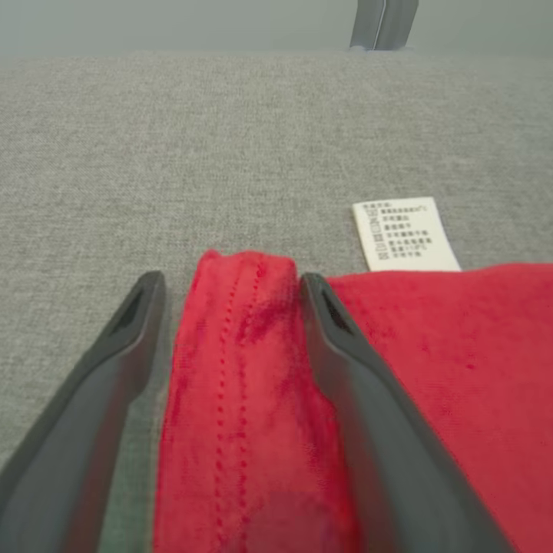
The physical width of the white care label @ x=400, y=227 comes out to 26 mm.
The distance from the camera to the white care label @ x=400, y=227 comes out to 118 mm.
As far as I can tell, the red cloth @ x=547, y=355 is 89 mm from the camera.
